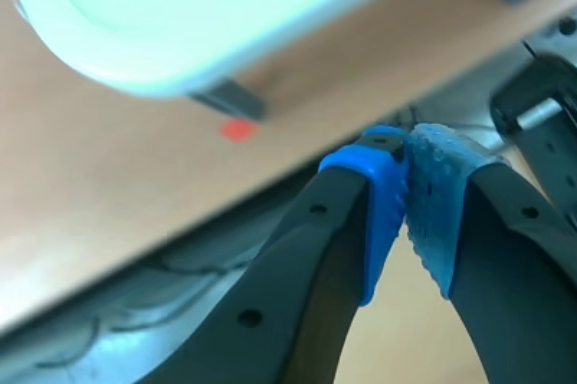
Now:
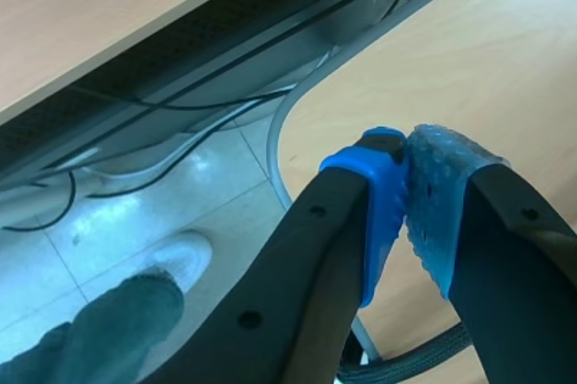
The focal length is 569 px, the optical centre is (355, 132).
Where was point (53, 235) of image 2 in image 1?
[73, 368]
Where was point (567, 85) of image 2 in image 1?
hidden
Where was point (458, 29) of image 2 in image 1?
hidden
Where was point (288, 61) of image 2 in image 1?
hidden
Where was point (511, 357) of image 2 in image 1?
on the gripper
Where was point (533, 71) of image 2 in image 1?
hidden
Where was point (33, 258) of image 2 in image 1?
out of view
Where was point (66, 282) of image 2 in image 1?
out of view
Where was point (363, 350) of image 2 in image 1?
out of view
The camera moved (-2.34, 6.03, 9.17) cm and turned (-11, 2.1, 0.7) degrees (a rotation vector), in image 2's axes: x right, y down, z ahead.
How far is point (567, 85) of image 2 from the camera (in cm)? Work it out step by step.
Match in image 1: hidden, so can't triangulate
Estimated depth ≈ 34.5 cm
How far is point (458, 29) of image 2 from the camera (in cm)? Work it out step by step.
Match in image 1: hidden, so can't triangulate
Estimated depth ≈ 34.4 cm
